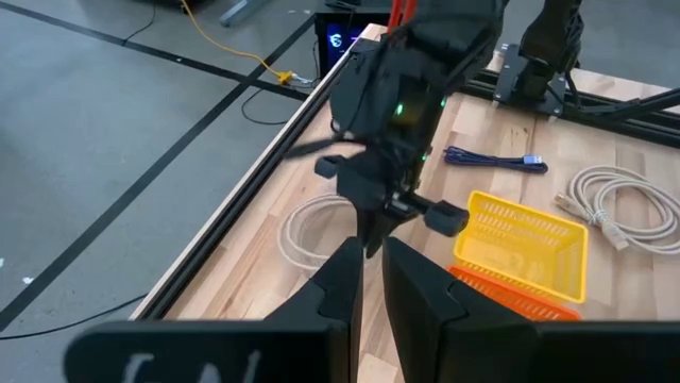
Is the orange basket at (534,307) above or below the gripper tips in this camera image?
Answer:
Below
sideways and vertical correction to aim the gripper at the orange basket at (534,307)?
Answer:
Right by 21 centimeters / down by 20 centimeters
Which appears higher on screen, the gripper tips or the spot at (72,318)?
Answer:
The gripper tips
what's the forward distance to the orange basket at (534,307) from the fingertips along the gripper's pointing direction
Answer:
Approx. 23 centimeters
